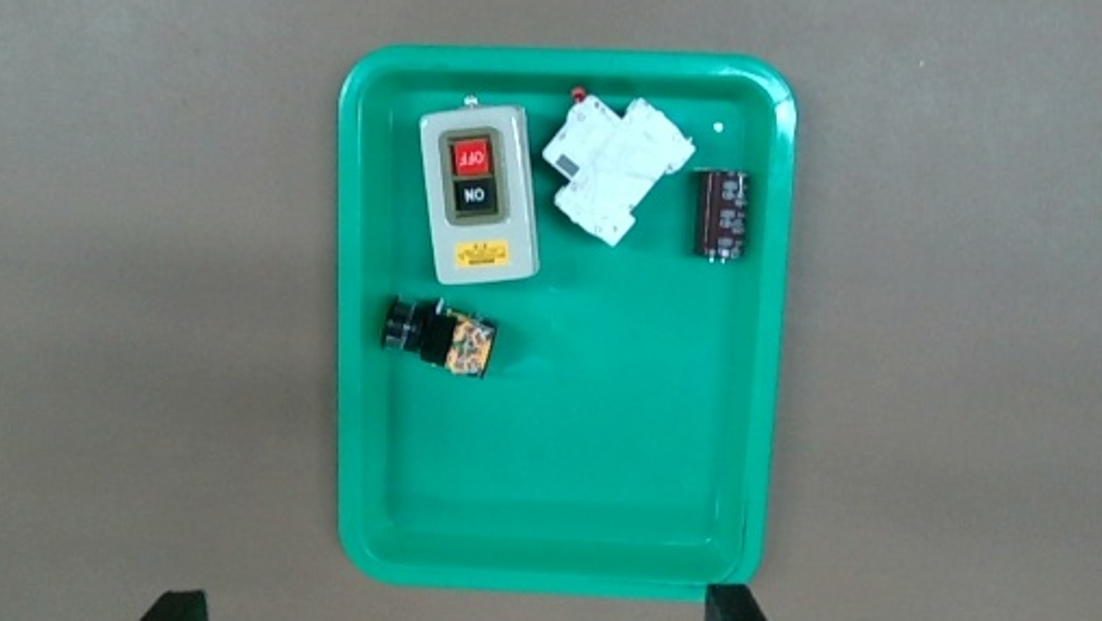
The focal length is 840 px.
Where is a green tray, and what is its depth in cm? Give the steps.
Location: (601, 465)
Edges: (552, 592), (569, 51)
Span in pixels = sqrt((569 - 552)**2 + (592 - 51)**2) = 541 px
True span ~ 32.6 cm
Distance = focal length * true span / span in pixels = 840 * 32.6 / 541 = 50.6 cm
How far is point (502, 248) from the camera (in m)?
0.470
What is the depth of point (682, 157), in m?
0.469
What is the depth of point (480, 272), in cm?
47.5
